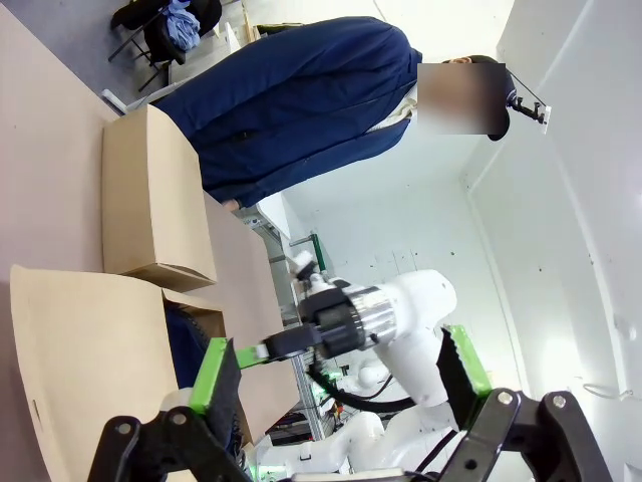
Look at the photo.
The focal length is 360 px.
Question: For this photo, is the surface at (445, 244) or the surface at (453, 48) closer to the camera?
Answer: The surface at (453, 48)

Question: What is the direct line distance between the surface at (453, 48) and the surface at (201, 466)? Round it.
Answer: 3.0 m

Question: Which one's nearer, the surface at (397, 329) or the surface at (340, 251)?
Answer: The surface at (397, 329)

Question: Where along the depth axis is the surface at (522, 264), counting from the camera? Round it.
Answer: 2.8 m

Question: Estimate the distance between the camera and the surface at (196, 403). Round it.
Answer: 0.1 m

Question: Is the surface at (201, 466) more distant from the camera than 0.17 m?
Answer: No

